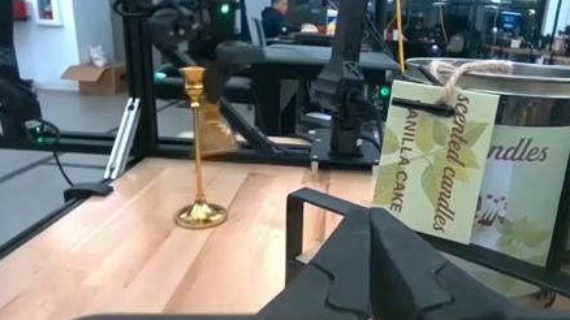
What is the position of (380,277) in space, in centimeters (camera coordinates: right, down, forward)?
(1.9, 2.4, 8.4)

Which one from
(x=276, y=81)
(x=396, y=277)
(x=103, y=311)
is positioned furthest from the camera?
(x=276, y=81)

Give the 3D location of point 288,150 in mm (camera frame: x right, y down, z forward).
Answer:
(9, -18, 785)

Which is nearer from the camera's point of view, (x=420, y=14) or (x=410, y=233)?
(x=410, y=233)

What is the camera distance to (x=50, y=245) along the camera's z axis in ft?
1.638

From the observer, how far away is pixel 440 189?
139 millimetres

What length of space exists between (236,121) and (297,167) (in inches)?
5.57

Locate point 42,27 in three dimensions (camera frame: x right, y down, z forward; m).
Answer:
(-2.712, -1.492, 5.000)

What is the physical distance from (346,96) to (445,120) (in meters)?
0.583

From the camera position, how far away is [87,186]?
64.8 centimetres

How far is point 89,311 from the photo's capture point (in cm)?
39.2

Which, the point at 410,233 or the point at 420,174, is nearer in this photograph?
the point at 410,233

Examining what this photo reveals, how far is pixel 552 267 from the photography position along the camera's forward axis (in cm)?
15.0

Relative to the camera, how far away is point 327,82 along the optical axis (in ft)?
2.356

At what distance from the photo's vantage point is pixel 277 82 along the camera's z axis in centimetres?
123.0

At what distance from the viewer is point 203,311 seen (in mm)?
389

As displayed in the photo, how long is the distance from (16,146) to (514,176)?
902 millimetres

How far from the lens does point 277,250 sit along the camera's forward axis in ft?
1.612

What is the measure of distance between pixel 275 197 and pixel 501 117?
1.687 feet

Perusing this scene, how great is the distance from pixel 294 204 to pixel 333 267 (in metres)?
0.118

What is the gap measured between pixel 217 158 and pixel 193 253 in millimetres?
325

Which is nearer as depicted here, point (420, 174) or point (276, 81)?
point (420, 174)

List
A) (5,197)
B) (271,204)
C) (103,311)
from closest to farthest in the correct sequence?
(103,311) < (271,204) < (5,197)
